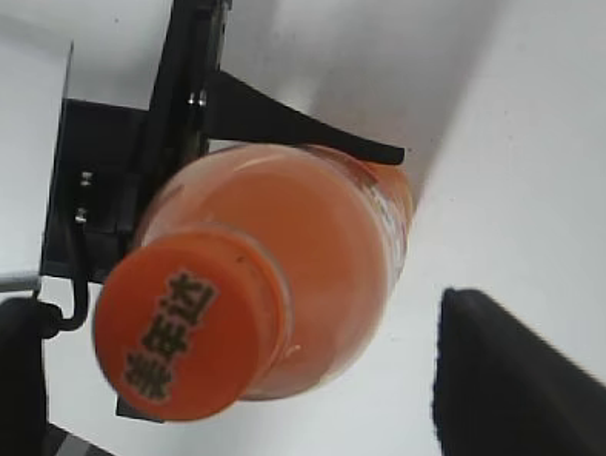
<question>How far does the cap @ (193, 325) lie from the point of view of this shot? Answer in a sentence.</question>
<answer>The cap @ (193, 325) has a depth from the camera of 11.9 centimeters.</answer>
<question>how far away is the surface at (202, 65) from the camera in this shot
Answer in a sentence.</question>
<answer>The depth at the surface at (202, 65) is 26.9 centimeters.</answer>
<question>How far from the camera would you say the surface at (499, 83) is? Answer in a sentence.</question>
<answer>Seen from the camera, the surface at (499, 83) lies at a depth of 33.0 centimeters.</answer>
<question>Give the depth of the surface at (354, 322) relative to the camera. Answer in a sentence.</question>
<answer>From where the picture was taken, the surface at (354, 322) is about 16.3 centimeters away.</answer>
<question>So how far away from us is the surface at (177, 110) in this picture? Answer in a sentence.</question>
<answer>In this image, the depth of the surface at (177, 110) is roughly 26.5 centimeters.</answer>
